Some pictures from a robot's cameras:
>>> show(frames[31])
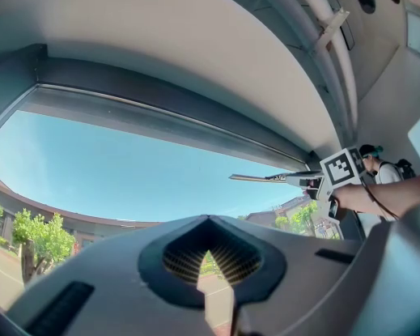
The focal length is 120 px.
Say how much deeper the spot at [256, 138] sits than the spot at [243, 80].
Depth difference is 19.9 cm.
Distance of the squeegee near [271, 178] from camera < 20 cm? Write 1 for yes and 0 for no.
0
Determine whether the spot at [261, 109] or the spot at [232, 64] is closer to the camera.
The spot at [232, 64] is nearer.
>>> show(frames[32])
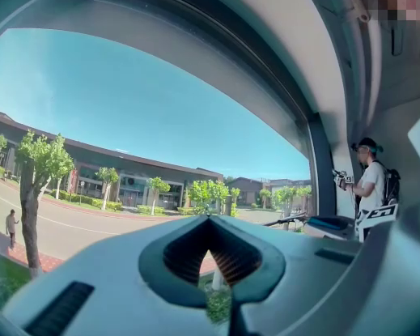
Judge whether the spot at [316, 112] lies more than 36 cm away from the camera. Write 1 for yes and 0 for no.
1
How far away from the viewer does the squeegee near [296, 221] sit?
23.8 cm, roughly.
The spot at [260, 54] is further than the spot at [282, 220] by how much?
By about 17.4 cm.
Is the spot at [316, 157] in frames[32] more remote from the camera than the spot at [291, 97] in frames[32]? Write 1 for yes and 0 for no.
1
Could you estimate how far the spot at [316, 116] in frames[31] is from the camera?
The spot at [316, 116] in frames[31] sits about 53.6 cm away.
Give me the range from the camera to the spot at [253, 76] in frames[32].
About 57.0 cm from the camera.
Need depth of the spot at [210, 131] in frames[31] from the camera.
Looks like 45.4 cm.
